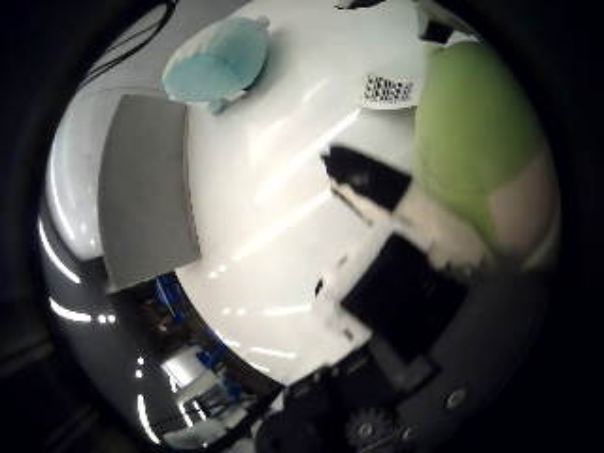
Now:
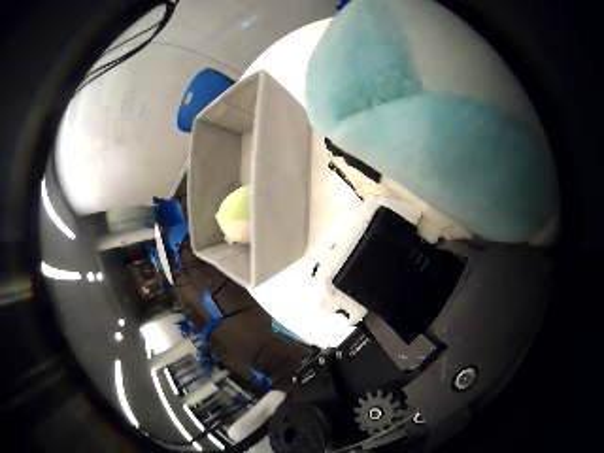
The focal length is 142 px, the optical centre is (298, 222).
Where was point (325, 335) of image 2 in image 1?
[268, 365]
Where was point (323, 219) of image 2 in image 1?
[200, 208]
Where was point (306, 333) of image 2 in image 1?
[252, 360]
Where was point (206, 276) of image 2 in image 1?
hidden
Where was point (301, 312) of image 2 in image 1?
[233, 335]
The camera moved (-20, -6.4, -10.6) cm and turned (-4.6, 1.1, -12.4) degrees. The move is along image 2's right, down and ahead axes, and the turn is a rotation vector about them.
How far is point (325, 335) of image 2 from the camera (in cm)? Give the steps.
In image 1: (268, 365)
Lens distortion: too large to triangulate
Estimated depth ≈ 33.0 cm
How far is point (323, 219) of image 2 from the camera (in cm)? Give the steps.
In image 1: (200, 208)
Lens distortion: too large to triangulate
Estimated depth ≈ 29.4 cm
